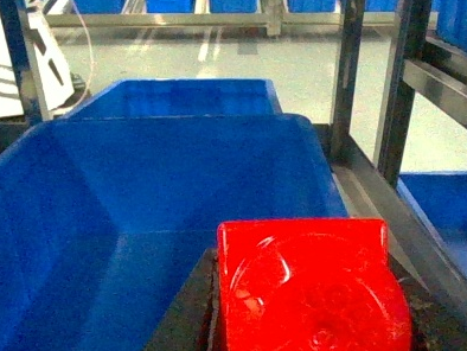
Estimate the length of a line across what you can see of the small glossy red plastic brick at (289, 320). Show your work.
Physical size ≈ 2.8 cm
Edges: (222, 321), (411, 319)
Apparent size = √((411 − 222)² + (321 − 319)²) = 189 px
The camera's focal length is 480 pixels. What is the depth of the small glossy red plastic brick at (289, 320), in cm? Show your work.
Distance from the camera = focal length × physical size / apparent size = 480 × 2.8 / 189 = 7.1 cm
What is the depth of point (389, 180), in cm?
100.3
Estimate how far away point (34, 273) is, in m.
0.52
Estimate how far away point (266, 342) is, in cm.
6.9
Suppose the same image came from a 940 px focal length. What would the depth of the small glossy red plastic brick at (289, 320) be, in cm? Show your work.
Distance from the camera = focal length × physical size / apparent size = 940 × 2.8 / 189 = 13.9 cm
